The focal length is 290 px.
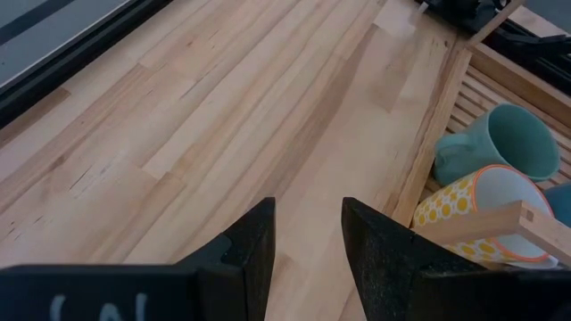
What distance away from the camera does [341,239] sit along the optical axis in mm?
320

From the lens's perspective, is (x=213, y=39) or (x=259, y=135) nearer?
(x=259, y=135)

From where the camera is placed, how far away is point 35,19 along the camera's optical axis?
328 millimetres

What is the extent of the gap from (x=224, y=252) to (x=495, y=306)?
0.050 m

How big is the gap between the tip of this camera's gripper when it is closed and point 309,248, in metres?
0.212

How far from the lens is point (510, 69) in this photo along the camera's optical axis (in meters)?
0.468

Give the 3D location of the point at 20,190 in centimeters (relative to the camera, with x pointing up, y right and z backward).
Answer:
(-2.5, -25.0, -26.8)

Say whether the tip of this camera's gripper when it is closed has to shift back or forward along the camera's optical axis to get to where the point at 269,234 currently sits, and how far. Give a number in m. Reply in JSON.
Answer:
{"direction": "back", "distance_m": 0.024}

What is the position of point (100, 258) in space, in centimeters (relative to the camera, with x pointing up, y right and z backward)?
(-8.7, -17.1, -26.2)

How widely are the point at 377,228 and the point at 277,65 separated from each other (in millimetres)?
353

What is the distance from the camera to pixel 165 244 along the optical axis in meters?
0.278

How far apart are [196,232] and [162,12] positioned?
29.7 centimetres

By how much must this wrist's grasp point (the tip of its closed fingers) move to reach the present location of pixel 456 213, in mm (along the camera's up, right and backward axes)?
(-27, 143, -151)

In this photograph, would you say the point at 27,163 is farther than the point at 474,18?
No

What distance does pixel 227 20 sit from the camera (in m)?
0.405

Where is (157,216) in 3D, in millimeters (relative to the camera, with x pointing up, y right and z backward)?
(-53, -130, -286)

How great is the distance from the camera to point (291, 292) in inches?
11.32

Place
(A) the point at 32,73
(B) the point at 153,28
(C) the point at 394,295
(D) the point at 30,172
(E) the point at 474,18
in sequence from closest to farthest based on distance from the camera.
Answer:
(C) the point at 394,295
(D) the point at 30,172
(A) the point at 32,73
(B) the point at 153,28
(E) the point at 474,18

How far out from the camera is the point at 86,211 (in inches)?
10.76

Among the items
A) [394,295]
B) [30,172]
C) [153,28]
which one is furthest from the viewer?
[153,28]

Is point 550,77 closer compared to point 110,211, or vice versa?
point 110,211

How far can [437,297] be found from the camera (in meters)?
0.052

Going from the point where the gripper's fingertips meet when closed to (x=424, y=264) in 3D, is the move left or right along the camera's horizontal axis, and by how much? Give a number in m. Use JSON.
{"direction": "right", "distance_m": 0.018}

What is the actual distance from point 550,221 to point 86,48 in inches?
17.73

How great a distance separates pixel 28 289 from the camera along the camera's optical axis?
3.4 centimetres

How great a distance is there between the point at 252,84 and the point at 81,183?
220 millimetres

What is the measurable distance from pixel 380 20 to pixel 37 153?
0.506 meters
